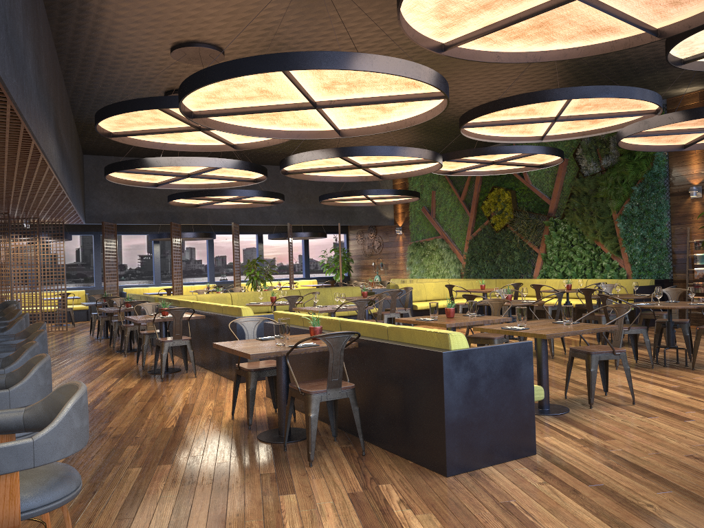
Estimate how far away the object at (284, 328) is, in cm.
517.6
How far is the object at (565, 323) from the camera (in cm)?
571.7
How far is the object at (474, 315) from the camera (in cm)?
683.6
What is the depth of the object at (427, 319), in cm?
653.2
